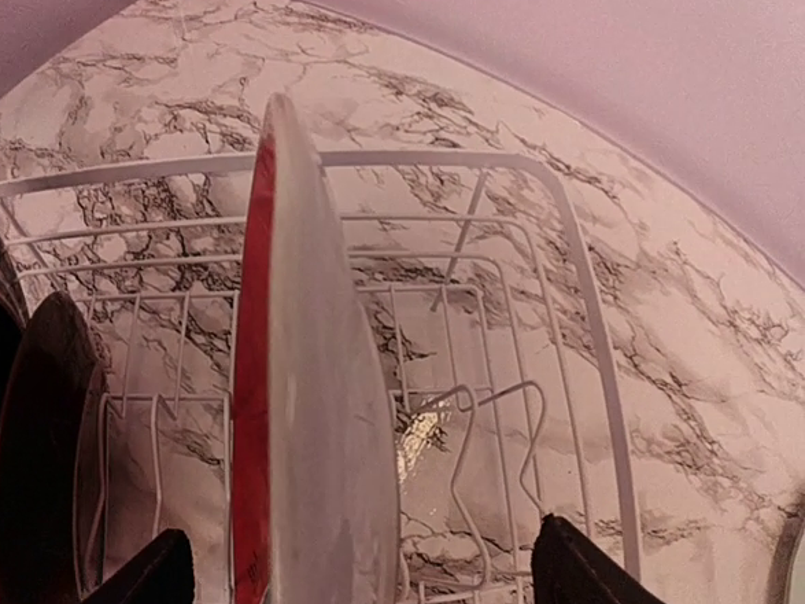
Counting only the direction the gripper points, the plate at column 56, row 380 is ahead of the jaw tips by 5 cm.
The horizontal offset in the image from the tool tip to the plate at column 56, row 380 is 10 cm left.
